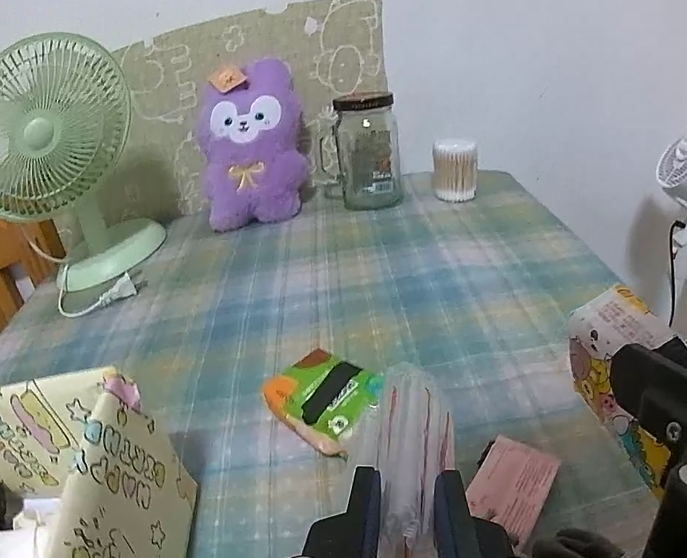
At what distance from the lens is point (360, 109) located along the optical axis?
0.50 m

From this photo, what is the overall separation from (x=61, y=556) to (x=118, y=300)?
0.40 meters

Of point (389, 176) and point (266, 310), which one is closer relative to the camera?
point (266, 310)

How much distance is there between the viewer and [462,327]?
0.33 metres

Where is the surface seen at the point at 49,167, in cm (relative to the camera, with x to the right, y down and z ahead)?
(-32.1, -13.6, 41.4)

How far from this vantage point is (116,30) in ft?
1.72

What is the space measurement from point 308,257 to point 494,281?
0.624 ft

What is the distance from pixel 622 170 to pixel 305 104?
0.52 metres

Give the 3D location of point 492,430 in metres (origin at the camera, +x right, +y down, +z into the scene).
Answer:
(0.086, 0.087, 0.244)

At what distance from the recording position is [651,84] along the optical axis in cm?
58.2

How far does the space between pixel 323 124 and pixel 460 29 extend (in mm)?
236

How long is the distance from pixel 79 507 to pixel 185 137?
0.58 metres

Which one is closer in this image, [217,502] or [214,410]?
[217,502]

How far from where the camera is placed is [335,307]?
1.255ft

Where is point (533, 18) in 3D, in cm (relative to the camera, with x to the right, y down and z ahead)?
(25.4, -39.5, 54.6)

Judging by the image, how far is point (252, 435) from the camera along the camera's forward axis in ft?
0.89

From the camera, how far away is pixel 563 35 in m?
0.56

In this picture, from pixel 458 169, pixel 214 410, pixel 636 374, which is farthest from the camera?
pixel 458 169

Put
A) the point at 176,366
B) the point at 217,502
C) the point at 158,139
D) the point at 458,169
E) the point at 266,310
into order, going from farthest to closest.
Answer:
the point at 158,139, the point at 458,169, the point at 266,310, the point at 176,366, the point at 217,502

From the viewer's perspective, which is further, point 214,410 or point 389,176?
point 389,176

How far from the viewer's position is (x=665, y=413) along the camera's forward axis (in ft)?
0.27

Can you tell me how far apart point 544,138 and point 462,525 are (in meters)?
0.68

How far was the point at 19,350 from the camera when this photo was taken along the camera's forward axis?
0.42 m
